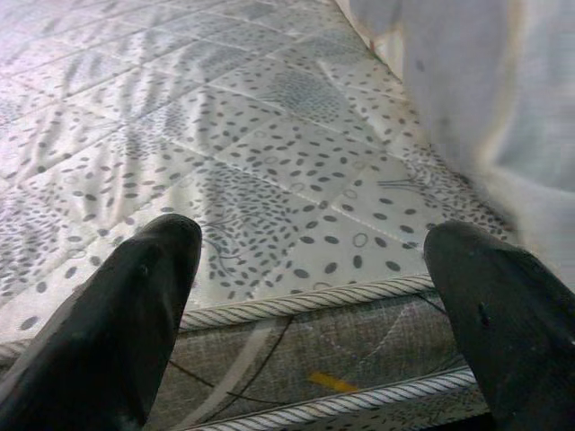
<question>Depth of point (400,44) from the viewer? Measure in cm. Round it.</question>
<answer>38 centimeters.</answer>
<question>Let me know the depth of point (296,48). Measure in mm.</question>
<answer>453 millimeters.</answer>
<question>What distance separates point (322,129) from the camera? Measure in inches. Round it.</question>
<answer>12 inches.</answer>
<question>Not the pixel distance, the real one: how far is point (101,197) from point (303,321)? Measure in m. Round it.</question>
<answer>0.16 meters.</answer>
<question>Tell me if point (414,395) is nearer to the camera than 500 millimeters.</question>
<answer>Yes.</answer>
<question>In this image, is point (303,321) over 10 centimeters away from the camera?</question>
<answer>Yes.</answer>
